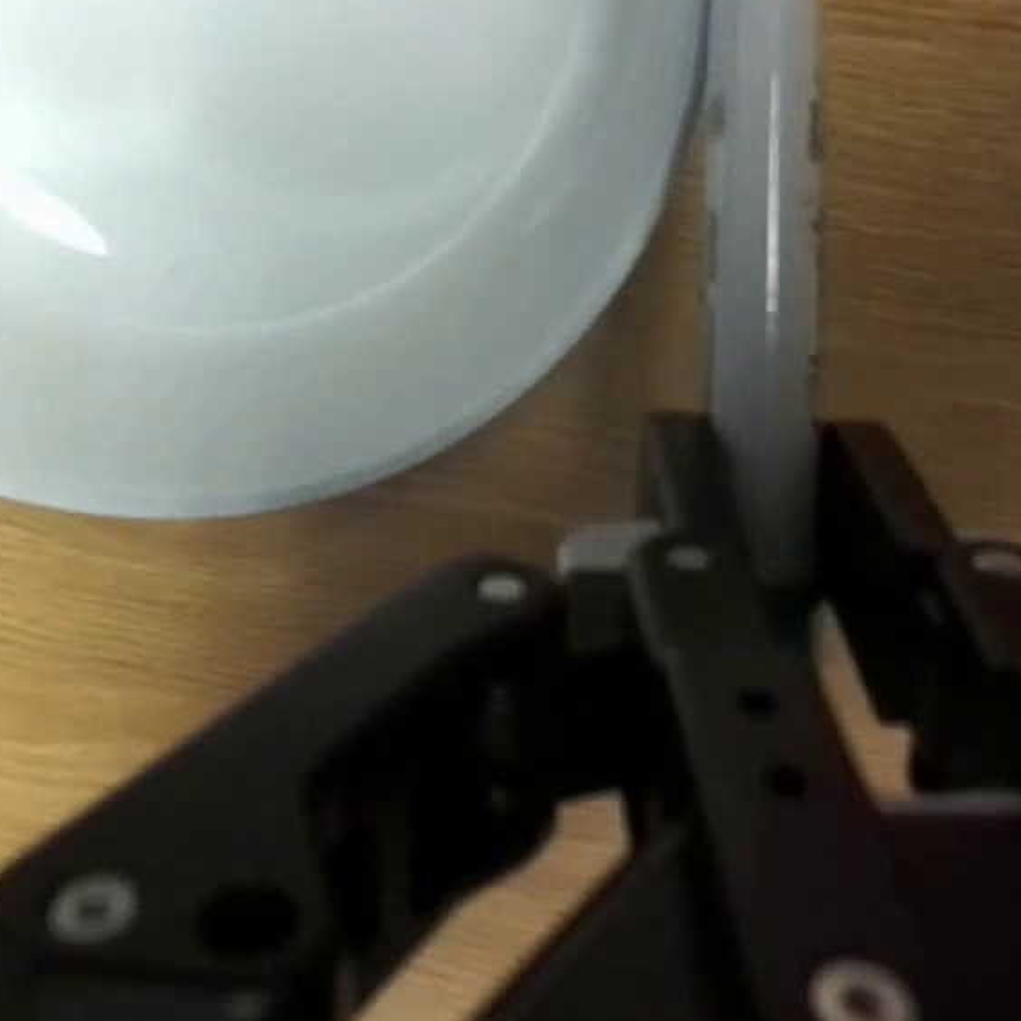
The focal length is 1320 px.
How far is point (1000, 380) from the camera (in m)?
0.290
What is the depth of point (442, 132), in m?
0.254
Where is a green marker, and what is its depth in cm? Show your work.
Position in the image: (766, 186)
Edge pixels: (711, 241), (817, 240)
Apparent size = sqrt((817 - 711)^2 + (241 - 240)^2) = 106 px
Physical size ≈ 1.3 cm
Distance from the camera = focal length * physical size / apparent size = 1320 * 1.3 / 106 = 16.2 cm
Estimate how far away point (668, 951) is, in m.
0.085
